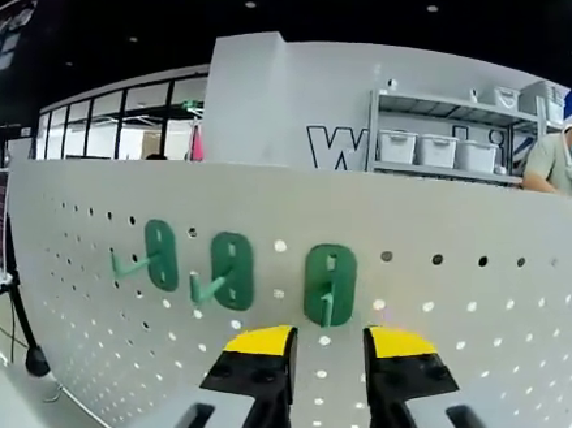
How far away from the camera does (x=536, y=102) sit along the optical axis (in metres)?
1.505

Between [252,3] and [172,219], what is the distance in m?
2.557

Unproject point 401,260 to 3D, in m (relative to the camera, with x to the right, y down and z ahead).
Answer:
(0.054, 0.023, 0.120)

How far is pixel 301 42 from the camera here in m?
2.522

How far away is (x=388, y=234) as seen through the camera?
12.0cm

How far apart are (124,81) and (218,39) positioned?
239.9cm

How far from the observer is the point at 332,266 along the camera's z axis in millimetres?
128

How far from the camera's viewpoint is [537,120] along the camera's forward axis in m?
1.493

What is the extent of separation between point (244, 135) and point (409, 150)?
153.7 centimetres

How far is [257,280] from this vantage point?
5.49 inches

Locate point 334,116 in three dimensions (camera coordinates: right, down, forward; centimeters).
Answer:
(45.4, -94.9, 253.2)

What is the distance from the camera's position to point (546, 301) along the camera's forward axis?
10.0 centimetres

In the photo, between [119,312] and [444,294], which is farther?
[119,312]

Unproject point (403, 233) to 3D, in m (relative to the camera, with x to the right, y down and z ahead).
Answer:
(0.053, 0.009, 0.118)

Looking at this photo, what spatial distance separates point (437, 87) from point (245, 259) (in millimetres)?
2862

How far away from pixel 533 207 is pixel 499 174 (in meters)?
2.272

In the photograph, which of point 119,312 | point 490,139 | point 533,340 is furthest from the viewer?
point 490,139

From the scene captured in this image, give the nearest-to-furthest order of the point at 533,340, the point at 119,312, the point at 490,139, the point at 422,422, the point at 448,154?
1. the point at 422,422
2. the point at 533,340
3. the point at 119,312
4. the point at 448,154
5. the point at 490,139

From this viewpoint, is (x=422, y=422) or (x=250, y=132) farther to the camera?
(x=250, y=132)

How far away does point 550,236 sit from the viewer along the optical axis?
9.7 centimetres

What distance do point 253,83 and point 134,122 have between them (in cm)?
244.6

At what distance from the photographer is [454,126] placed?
2.243 meters

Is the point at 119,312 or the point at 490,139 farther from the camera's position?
the point at 490,139
